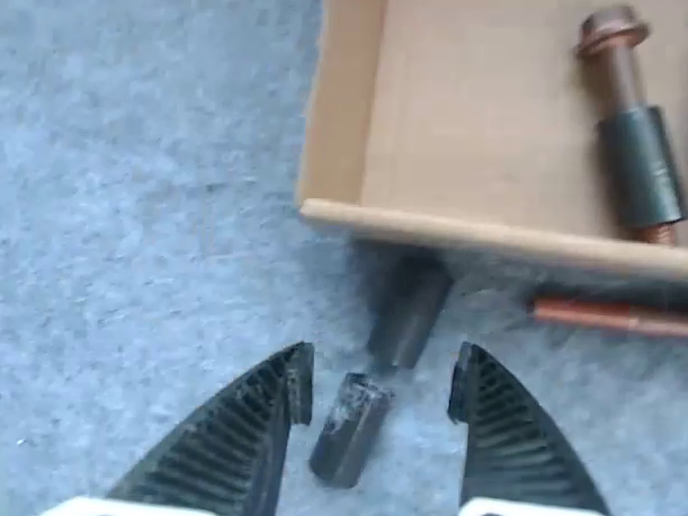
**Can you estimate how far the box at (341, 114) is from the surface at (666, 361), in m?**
about 0.125 m

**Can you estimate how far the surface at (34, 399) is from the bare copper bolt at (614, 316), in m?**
about 0.231 m

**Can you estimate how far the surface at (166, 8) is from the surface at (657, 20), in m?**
about 0.186 m

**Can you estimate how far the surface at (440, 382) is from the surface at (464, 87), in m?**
about 0.102 m

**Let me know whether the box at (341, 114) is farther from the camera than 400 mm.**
no

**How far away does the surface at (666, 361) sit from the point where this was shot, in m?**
about 0.154 m

